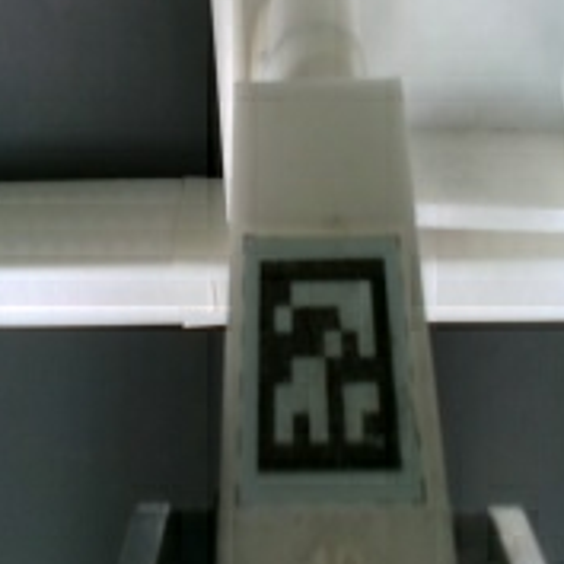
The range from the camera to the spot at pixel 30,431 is 31 centimetres.
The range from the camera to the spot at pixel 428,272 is 20 centimetres.
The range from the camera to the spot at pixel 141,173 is 22 centimetres.
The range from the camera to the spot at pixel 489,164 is 19 centimetres.
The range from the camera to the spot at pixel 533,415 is 29 centimetres.
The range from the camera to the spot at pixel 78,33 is 19 centimetres.
